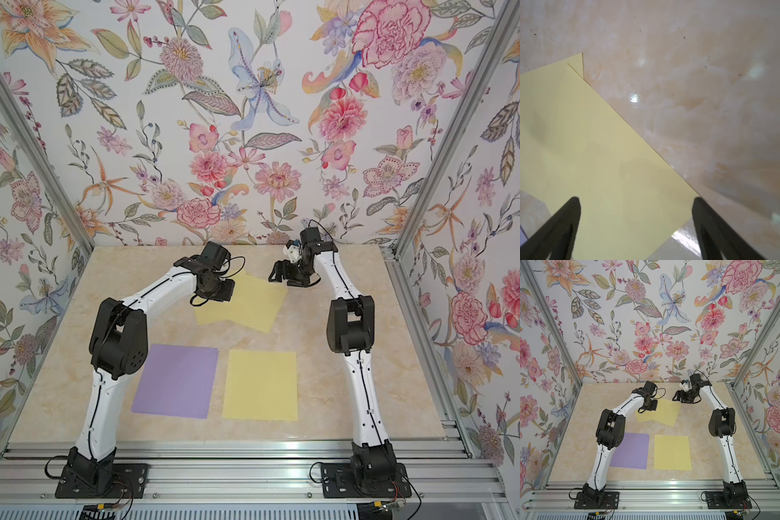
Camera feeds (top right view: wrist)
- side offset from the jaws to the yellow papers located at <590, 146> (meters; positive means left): 0.054
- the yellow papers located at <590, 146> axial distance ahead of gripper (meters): 0.076
